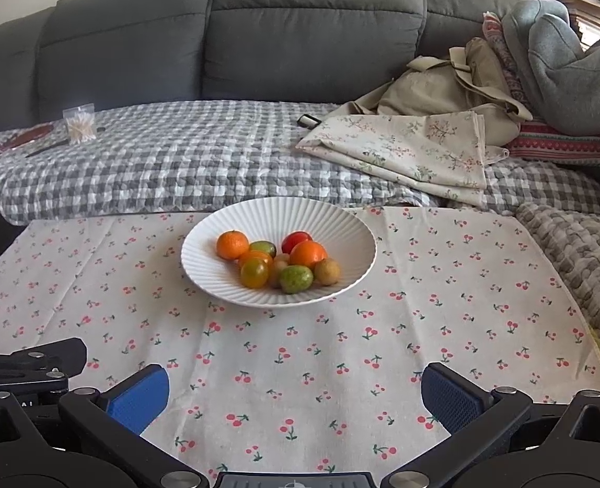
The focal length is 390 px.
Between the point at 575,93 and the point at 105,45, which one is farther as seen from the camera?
the point at 105,45

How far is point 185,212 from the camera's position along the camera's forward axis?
55.9cm

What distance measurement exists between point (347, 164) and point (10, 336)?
51.7cm

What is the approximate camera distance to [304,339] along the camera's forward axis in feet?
1.18

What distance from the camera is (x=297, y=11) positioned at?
90.7 cm

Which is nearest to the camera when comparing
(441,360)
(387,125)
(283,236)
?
(441,360)

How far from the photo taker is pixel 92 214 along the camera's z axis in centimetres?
56.3

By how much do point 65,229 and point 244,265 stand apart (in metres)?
0.35

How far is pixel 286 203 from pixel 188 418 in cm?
30.6

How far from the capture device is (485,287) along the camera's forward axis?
408 mm

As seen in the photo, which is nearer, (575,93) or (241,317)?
(241,317)

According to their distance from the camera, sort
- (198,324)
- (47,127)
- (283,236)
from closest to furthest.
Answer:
1. (198,324)
2. (283,236)
3. (47,127)

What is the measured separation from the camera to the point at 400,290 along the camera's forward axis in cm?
41.7

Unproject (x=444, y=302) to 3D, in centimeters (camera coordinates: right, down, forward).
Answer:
(15.6, 6.1, 39.8)

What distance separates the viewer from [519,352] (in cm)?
32.7

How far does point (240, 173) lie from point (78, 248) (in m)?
0.27

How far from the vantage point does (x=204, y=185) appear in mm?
564

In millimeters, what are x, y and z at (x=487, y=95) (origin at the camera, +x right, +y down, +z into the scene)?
(354, -286, 642)

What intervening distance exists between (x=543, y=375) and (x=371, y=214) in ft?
1.01

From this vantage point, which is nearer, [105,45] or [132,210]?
[132,210]

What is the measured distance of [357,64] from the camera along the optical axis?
901mm

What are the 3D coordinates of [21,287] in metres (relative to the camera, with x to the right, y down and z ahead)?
(-0.369, 0.050, 0.420)

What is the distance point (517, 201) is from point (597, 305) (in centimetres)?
25.2
